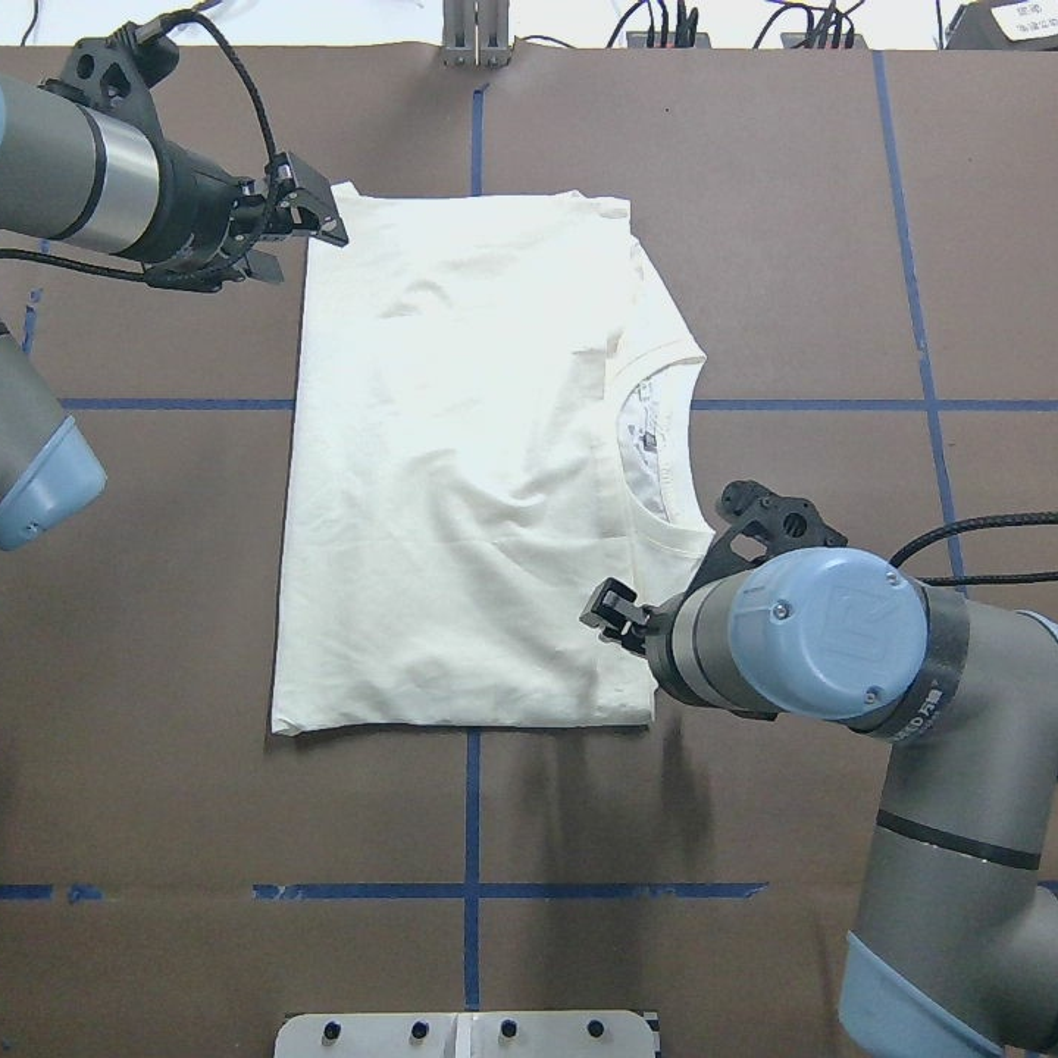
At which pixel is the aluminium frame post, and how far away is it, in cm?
(475, 33), 99.0 cm
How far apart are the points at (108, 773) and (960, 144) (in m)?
0.96
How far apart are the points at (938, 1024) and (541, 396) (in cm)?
56.6
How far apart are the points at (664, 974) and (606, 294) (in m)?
0.55
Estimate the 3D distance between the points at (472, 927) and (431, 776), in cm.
11.3
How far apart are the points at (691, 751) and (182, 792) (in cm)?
39.0
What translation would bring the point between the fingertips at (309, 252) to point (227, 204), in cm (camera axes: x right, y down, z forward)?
-2.6, 0.6, -13.0
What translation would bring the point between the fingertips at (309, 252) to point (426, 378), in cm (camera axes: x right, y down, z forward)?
7.8, 7.6, 12.6
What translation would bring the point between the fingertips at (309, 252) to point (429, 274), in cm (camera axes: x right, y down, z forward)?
7.9, -2.2, 15.7
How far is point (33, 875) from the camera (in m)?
0.76
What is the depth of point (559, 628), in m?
0.81
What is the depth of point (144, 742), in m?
0.79
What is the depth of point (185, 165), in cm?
60.7
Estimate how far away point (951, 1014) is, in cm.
46.2
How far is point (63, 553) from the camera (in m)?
0.85
